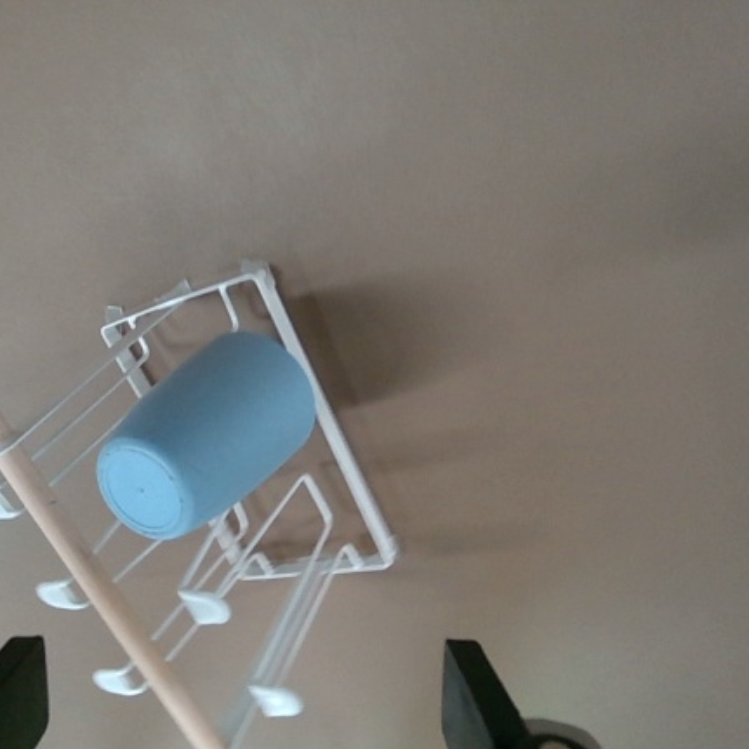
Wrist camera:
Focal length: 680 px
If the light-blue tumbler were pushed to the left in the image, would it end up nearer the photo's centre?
no

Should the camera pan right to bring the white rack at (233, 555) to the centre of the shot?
no

